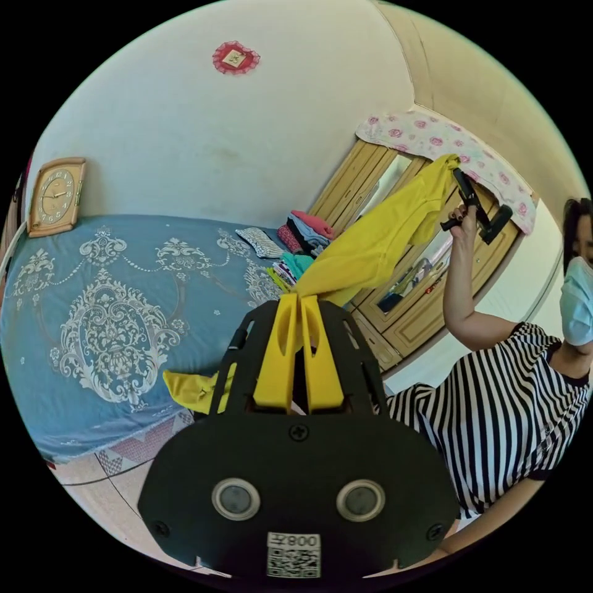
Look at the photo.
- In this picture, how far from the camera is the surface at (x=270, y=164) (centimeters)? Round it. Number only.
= 129
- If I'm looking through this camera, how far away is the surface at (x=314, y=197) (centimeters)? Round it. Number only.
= 199
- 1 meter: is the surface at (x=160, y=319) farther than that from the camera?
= No.
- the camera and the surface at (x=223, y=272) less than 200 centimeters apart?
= Yes.
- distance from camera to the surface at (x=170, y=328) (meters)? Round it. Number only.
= 0.56
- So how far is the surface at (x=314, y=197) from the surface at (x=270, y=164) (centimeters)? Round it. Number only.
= 84
